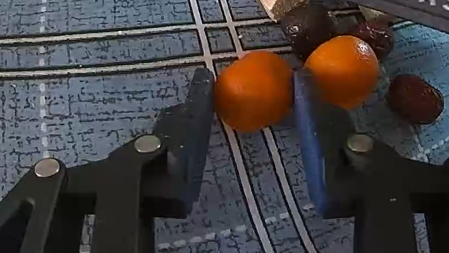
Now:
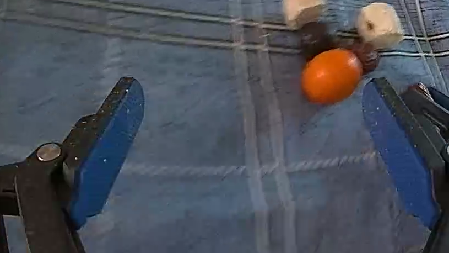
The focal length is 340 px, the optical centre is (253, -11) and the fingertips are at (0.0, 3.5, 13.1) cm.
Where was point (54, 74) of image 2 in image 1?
out of view
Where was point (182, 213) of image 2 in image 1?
out of view
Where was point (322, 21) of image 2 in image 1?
[310, 2]
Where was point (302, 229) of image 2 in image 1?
out of view
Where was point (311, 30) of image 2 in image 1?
[299, 17]
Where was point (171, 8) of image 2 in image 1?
[112, 26]
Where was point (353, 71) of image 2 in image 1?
[365, 60]
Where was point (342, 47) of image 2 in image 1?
[344, 30]
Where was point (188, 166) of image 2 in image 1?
[168, 238]
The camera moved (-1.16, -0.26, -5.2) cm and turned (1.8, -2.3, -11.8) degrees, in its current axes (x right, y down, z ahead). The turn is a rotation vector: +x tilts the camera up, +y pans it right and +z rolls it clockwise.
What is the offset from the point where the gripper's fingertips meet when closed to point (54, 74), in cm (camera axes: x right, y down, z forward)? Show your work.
Same point in image 1: out of view, so can't triangulate
Depth: about 14.1 cm
Right of the camera: about -9.6 cm
Down from the camera: about 4.1 cm
Offset = (right, down, depth) - fingertips = (-9.6, 4.1, 14.1) - (0.0, 3.5, 13.1) = (-9.6, 0.6, 1.0) cm
Between the fingers? no
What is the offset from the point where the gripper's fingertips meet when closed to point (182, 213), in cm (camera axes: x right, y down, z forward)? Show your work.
Same point in image 1: out of view, so can't triangulate
Depth: about 12.5 cm
Right of the camera: about -3.2 cm
Down from the camera: about 9.9 cm
Offset = (right, down, depth) - fingertips = (-3.2, 9.9, 12.5) - (0.0, 3.5, 13.1) = (-3.2, 6.4, -0.6) cm
Between the fingers? no
